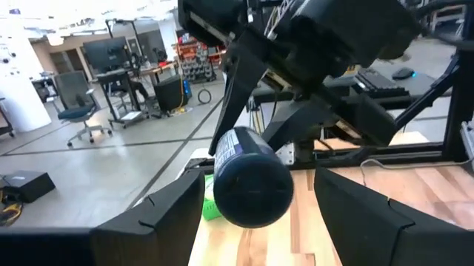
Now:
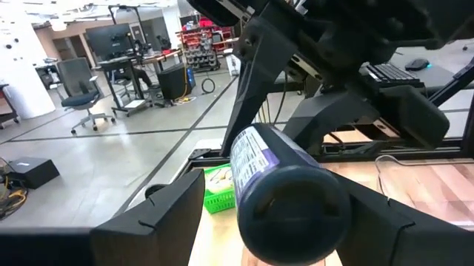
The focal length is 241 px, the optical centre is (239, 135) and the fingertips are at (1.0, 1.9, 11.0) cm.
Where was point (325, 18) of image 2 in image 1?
[290, 41]
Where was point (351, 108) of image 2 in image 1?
[316, 114]
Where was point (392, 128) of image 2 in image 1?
[355, 130]
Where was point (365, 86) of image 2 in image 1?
[328, 95]
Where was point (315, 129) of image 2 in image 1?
[287, 131]
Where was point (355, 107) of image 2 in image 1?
[320, 112]
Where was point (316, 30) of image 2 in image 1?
[284, 51]
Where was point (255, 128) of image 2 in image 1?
[234, 130]
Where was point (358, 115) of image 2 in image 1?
[323, 119]
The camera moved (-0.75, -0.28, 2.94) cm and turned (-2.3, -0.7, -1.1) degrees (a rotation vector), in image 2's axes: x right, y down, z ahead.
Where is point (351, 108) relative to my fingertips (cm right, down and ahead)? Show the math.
In image 1: (316, 114)
Lens distortion: small
Corrected for the turn = (316, 114) rotated by (2.3, 0.7, 1.1) degrees = (320, 106)
Shift in x = 320 - 351 = -31 px
Pixels from centre = 320 - 239 = 81 px
Depth = (focal length · move right - pixels from centre · move ahead) / shift = (241 · (-0.75) - 81 · 2.94) / (-31) = (-180.75 - 238.14) / (-31) = -418.89 / (-31) = 13.5 cm
Right of the camera = (x - centre x) · depth / focal length = (351 - 239) · 13.5 / 241 = 6.3 cm
Down from the camera = (y - centre y) · depth / focal length = (108 - 135) · 13.5 / 241 = -1.5 cm
Offset = (right, down, depth) - fingertips = (6.3, -1.5, 13.5) - (1.0, 1.9, 11.0) = (5.3, -3.4, 2.5) cm
If I closed now, would that point be between the fingertips? no
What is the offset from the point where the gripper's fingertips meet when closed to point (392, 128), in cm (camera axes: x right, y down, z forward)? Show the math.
In image 1: (355, 130)
Lens distortion: small
Corrected for the turn = (355, 130) rotated by (2.3, 0.7, 1.1) degrees = (359, 123)
Shift in x = 359 - 392 = -33 px
Pixels from centre = 359 - 239 = 120 px
Depth = (focal length · move right - pixels from centre · move ahead) / shift = (241 · (-0.75) - 120 · 2.94) / (-33) = (-180.75 - 352.8) / (-33) = -533.55 / (-33) = 16.2 cm
Right of the camera = (x - centre x) · depth / focal length = (392 - 239) · 16.2 / 241 = 10.3 cm
Down from the camera = (y - centre y) · depth / focal length = (128 - 135) · 16.2 / 241 = -0.5 cm
Offset = (right, down, depth) - fingertips = (10.3, -0.5, 16.2) - (1.0, 1.9, 11.0) = (9.3, -2.4, 5.2) cm
If I closed now, would that point be between the fingertips? no
